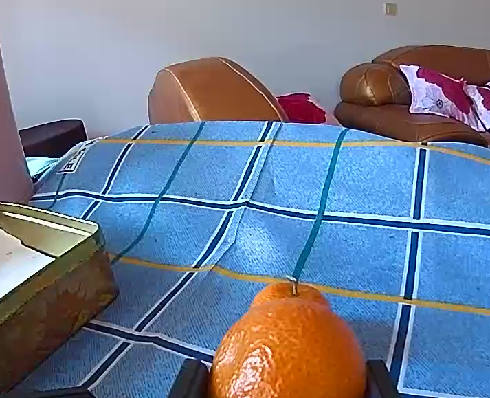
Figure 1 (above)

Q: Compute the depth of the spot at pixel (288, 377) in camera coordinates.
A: 0.1 metres
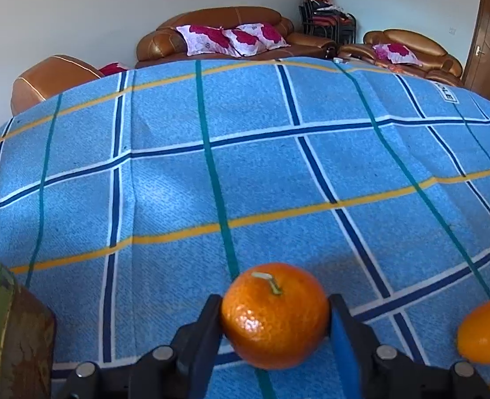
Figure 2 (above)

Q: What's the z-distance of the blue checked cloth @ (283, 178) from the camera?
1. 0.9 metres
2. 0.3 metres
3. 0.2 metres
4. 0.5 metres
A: 3. 0.2 metres
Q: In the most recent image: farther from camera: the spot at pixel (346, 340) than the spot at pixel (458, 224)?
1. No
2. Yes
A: 1. No
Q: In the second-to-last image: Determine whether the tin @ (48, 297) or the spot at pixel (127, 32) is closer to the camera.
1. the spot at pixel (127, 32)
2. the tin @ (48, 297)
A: 2. the tin @ (48, 297)
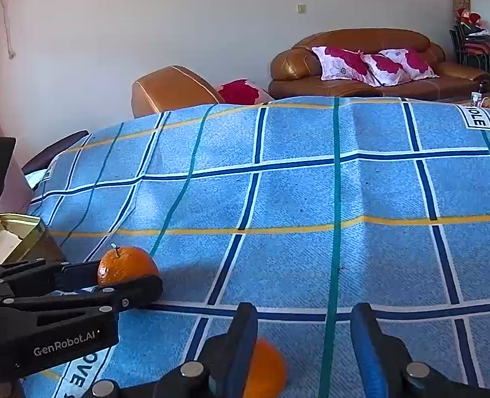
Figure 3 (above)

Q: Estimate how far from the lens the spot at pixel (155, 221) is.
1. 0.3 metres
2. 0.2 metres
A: 1. 0.3 metres
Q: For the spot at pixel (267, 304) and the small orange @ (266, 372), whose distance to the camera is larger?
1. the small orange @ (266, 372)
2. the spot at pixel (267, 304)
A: 2. the spot at pixel (267, 304)
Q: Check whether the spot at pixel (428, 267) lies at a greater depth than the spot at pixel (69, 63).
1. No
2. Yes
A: 1. No
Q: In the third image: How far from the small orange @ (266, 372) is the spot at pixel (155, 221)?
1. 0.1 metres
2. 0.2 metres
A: 2. 0.2 metres
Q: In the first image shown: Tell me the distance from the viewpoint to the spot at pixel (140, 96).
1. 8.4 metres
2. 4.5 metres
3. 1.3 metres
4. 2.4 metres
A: 4. 2.4 metres
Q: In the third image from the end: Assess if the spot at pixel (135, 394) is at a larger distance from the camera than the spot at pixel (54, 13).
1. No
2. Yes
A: 1. No
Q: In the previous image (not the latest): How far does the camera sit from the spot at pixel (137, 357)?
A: 0.1 metres
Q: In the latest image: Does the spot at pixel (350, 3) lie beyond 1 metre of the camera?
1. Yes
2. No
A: 1. Yes
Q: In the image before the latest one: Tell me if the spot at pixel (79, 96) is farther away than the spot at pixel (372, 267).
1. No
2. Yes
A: 2. Yes
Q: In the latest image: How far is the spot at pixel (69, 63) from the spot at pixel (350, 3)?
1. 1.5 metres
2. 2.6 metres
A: 2. 2.6 metres
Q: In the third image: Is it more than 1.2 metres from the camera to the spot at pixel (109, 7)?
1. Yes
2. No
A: 1. Yes
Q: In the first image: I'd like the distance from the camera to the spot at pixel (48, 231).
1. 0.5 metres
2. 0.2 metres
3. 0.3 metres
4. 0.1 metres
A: 3. 0.3 metres
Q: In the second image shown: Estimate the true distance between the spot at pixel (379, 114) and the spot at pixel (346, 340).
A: 0.2 metres
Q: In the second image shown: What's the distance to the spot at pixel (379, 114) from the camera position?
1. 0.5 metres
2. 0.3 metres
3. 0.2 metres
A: 3. 0.2 metres
